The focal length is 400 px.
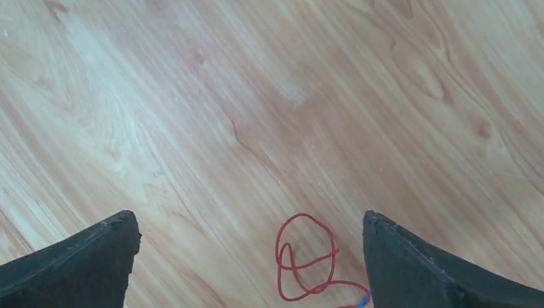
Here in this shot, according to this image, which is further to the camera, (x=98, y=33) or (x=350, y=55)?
(x=98, y=33)

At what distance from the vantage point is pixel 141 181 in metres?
0.274

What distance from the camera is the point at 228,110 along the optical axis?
26.2cm

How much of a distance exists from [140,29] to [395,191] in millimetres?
198

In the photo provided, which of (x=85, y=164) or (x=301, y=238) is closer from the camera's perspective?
(x=301, y=238)

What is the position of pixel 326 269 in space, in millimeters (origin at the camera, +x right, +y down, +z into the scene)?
(36, 77, 258)

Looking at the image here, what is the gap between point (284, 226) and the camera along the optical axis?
26.1 cm

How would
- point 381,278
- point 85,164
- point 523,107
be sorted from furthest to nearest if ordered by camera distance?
1. point 85,164
2. point 523,107
3. point 381,278

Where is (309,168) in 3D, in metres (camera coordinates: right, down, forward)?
(0.024, 0.010, 0.256)

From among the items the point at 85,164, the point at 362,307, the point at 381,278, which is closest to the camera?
the point at 381,278

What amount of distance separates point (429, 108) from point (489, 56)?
0.144 ft

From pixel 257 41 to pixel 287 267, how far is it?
0.489 feet

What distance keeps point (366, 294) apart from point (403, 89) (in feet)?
0.435

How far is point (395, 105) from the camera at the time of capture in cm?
24.6

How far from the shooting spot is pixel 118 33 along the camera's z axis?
27.1 centimetres

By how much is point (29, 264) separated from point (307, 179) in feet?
0.605

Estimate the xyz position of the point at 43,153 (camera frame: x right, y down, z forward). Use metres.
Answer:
(-0.168, 0.000, 0.285)

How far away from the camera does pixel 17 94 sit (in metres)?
0.285

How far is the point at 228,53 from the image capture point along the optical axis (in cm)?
26.0

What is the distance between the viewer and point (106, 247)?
11.7cm

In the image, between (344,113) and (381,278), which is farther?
(344,113)

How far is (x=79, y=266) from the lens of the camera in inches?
3.94

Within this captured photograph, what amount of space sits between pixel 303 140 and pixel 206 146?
0.213 feet
